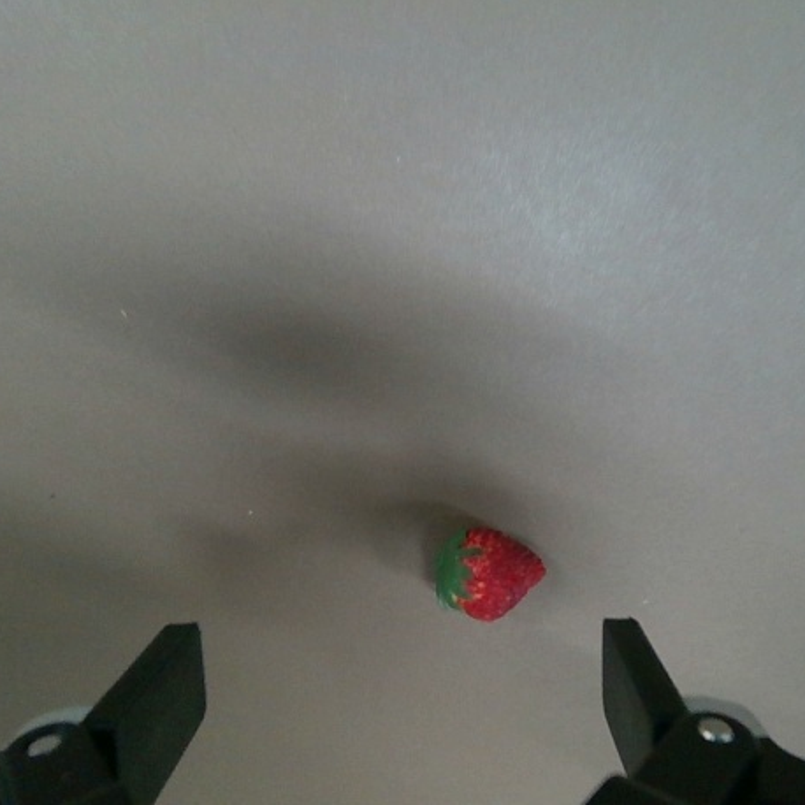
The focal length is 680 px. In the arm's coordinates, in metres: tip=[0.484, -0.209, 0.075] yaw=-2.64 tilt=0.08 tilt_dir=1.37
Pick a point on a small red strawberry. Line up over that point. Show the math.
Small red strawberry: pixel (485, 572)
Going straight down, the gripper lands at: (428, 509)
Error right in the image ≈ 0.021 m
Error up in the image ≈ -0.014 m
Image right, in the arm's axes = (cos(yaw), sin(yaw)) = (cos(-2.64), sin(-2.64)) = (-0.877, -0.481)
Image up, in the arm's axes = (-sin(yaw), cos(yaw)) = (0.481, -0.877)
Move = error right * image right + error up * image up = 0.021 * (-0.877, -0.481) + (-0.014) * (0.481, -0.877) = (-0.025, 0.002) m
Goal = tip + move = (0.484, -0.209) + (-0.025, 0.002) = (0.459, -0.207) m
Distance to move = sqrt((-0.025)^2 + 0.002^2) = 0.025 m
Lined up before the move (within 0.02 m)? 0.025 >= 0.02, so no
